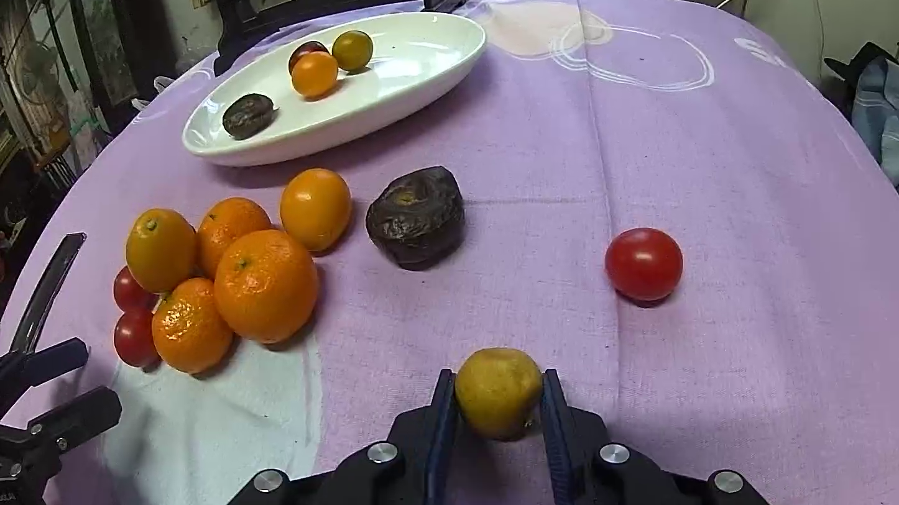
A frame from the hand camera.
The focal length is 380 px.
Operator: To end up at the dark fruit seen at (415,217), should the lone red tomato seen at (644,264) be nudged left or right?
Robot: left
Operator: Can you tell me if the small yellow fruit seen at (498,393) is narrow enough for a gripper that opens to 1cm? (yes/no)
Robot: no
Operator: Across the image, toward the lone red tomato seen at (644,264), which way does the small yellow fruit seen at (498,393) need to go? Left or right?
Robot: right
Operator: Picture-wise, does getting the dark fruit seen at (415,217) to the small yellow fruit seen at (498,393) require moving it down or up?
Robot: down
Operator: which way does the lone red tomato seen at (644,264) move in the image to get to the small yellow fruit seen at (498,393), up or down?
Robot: down
